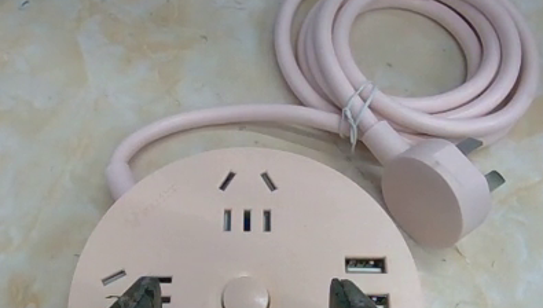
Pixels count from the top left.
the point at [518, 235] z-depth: 0.22 m
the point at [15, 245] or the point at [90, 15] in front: the point at [15, 245]
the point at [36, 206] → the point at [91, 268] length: 0.06 m
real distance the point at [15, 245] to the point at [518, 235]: 0.19 m
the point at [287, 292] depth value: 0.18 m
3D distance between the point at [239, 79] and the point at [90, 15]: 0.08 m
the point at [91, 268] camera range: 0.18 m
